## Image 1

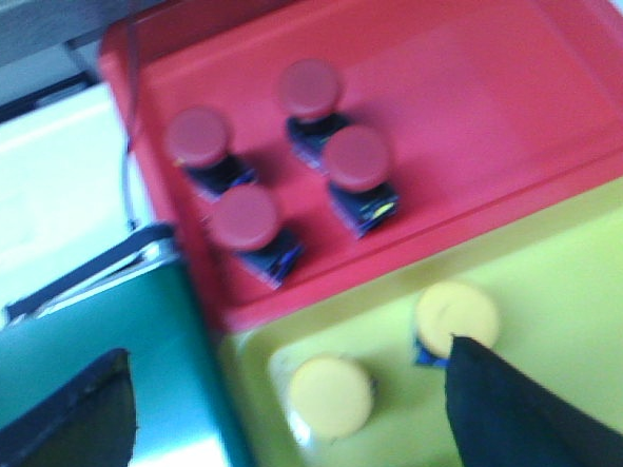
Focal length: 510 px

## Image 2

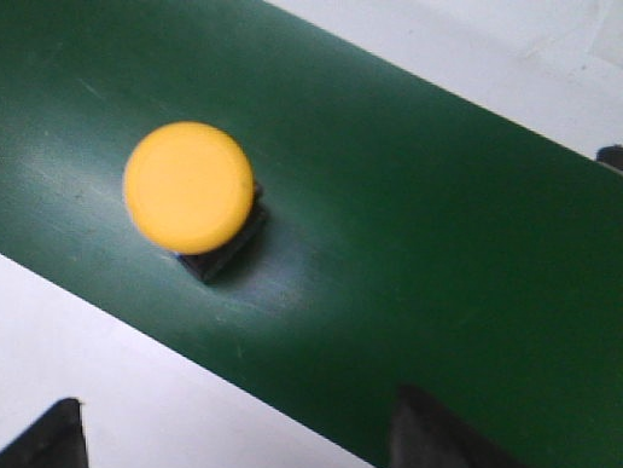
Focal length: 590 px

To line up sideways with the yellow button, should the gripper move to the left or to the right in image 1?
right
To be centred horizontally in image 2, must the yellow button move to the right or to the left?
right
